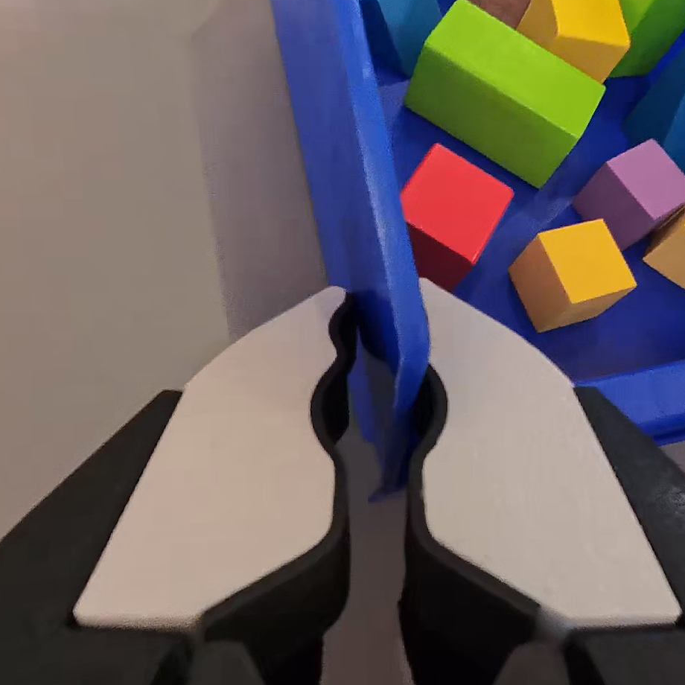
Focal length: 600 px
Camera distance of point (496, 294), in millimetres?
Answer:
199 millimetres.
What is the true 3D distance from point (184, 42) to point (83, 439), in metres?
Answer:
0.189 metres.
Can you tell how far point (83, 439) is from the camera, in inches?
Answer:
8.1 inches.
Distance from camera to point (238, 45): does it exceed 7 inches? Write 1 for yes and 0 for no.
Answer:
1
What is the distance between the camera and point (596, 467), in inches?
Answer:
3.1 inches.
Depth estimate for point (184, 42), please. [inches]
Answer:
11.2 inches.
